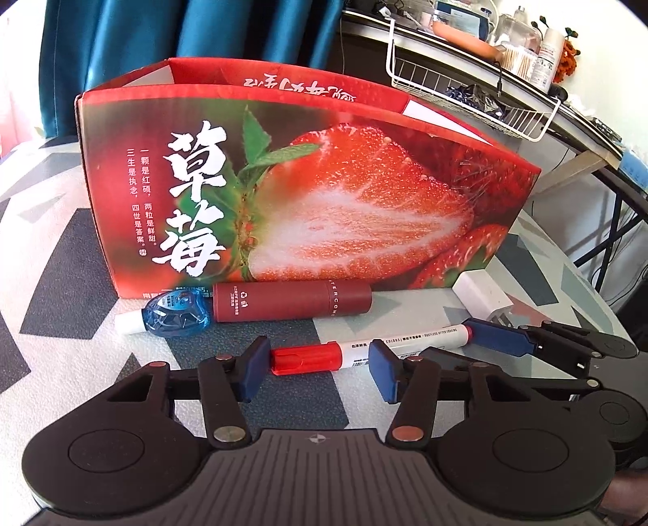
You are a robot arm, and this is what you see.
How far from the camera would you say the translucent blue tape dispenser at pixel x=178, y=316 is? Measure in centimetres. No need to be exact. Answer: 15 centimetres
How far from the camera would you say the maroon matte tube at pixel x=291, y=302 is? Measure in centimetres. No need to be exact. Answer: 18 centimetres
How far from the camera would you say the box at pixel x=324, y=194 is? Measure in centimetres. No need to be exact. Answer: 16 centimetres
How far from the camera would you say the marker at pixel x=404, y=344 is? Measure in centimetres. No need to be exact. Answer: 17 centimetres
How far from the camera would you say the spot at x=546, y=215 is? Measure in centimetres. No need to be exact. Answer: 106 centimetres
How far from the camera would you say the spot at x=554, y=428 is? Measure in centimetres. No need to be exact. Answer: 5 centimetres
